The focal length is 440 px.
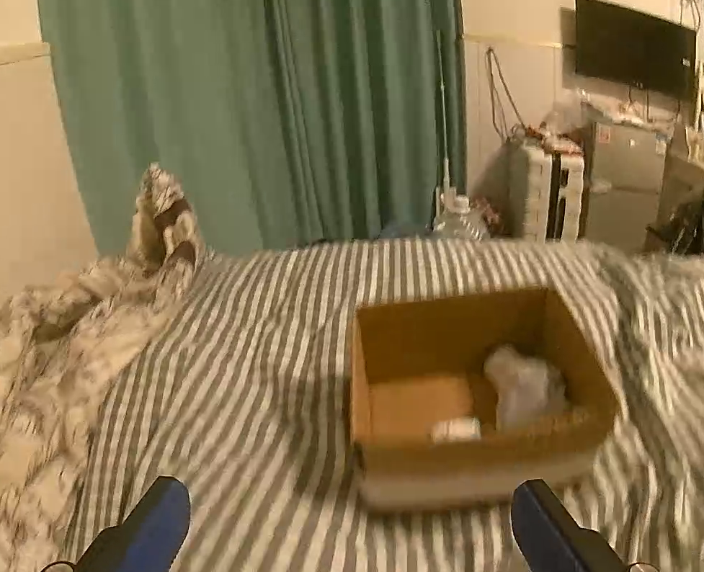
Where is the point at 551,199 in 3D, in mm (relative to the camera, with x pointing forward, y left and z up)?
(1780, -862, 406)

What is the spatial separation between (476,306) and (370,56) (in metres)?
2.00

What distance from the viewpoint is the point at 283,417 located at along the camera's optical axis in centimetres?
45.6

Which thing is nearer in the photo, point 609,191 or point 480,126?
point 609,191

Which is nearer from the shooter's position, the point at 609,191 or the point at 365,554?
the point at 365,554

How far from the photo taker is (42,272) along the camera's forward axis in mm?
592

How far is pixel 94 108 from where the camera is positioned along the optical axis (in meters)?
0.81

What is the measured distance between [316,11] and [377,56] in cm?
39.8

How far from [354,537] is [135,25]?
1188 mm

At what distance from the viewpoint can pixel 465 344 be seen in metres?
0.48

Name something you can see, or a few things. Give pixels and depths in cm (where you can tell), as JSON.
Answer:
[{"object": "white glove", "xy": [522, 385], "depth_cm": 39.7}, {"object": "small tissue pack", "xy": [457, 428]}, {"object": "open cardboard box", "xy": [511, 453], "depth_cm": 30.1}]

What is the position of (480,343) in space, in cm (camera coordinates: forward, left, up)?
(47.7, -14.4, -6.2)

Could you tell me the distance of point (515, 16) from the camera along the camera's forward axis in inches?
71.30

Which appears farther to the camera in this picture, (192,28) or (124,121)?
(192,28)

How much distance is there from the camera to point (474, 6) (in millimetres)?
1834

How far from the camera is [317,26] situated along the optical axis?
1990 millimetres

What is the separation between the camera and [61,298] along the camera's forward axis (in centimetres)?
52.9

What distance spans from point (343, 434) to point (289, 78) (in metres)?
2.07
